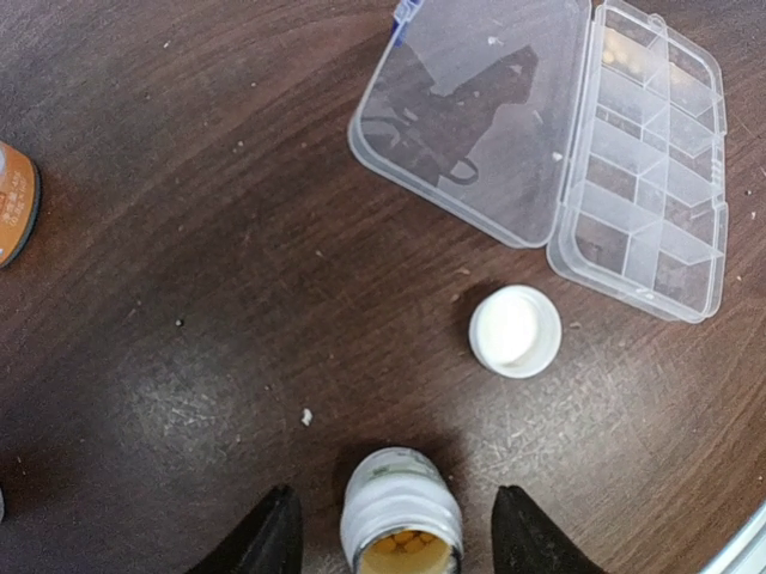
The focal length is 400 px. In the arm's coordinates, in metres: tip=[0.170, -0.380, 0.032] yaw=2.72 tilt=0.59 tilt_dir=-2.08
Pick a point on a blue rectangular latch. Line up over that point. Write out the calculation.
Blue rectangular latch: pixel (405, 14)
Spot straight below the gripper: (398, 508)
Offset right in the picture ≈ 0.001 m
Offset up in the picture ≈ 0.131 m
Picture right, in the arm's axes = (cos(yaw), sin(yaw)) = (cos(2.72), sin(2.72)) = (-0.912, 0.409)
Picture up, in the arm's axes = (-sin(yaw), cos(yaw)) = (-0.409, -0.912)
Move = offset right · picture right + offset up · picture up = 0.001 · (-0.912, 0.409) + 0.131 · (-0.409, -0.912) = (-0.054, -0.119) m
Target = tip + move = (0.170, -0.380) + (-0.054, -0.119) = (0.116, -0.499) m
Length of the move = √((-0.054)² + (-0.119)²) = 0.131 m
Already lined up (within 0.02 m)? 0.131 ≥ 0.02, so no
